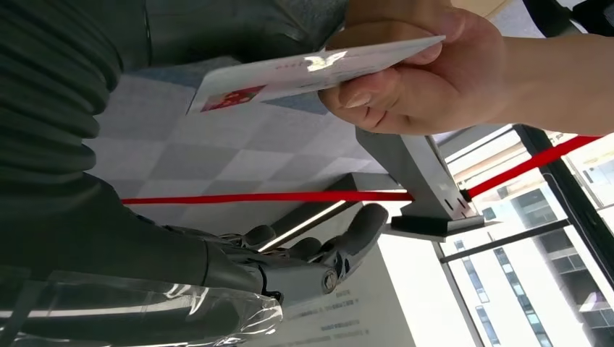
For this photo, is point (101, 147) or point (483, 238) closer to the camera?
Answer: Point (101, 147)
Between point (101, 147) and point (561, 21), what's the distance?
Answer: 2.12 m
Which is at a greater distance from the camera, point (301, 310) or point (561, 21)?
Answer: Point (301, 310)
Checking: how far is point (301, 310) from point (483, 238)?
Answer: 2.35 m
